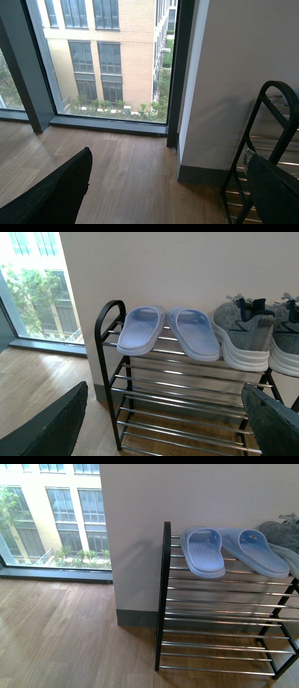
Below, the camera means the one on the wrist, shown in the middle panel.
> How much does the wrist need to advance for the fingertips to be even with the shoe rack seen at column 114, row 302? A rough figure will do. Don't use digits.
three hundred seventy-six millimetres
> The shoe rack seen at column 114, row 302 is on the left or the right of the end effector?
left
